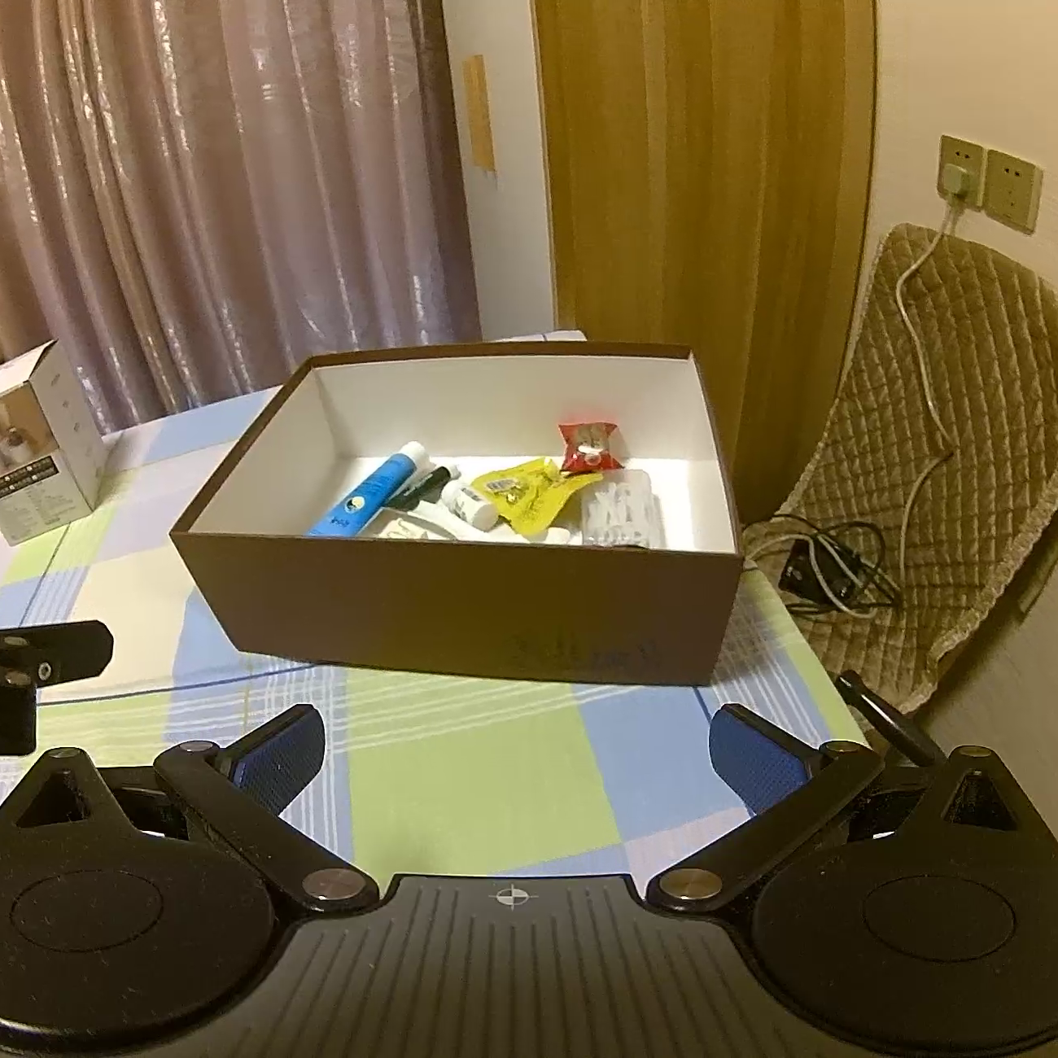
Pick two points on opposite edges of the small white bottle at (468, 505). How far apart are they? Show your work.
Actual size ≈ 5.4 cm
Endpoints: (443, 487), (495, 524)
Apparent size = sqrt((495 - 443)^2 + (524 - 487)^2) = 64 px
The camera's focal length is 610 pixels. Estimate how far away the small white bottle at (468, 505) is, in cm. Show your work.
Depth = focal length * actual size / apparent size = 610 * 5.4 / 64 = 51.5 cm
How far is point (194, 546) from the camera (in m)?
0.34
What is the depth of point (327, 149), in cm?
117.1
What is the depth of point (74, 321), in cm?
121.6
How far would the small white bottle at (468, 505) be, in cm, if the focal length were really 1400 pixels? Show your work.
Depth = focal length * actual size / apparent size = 1400 * 5.4 / 64 = 118.1 cm
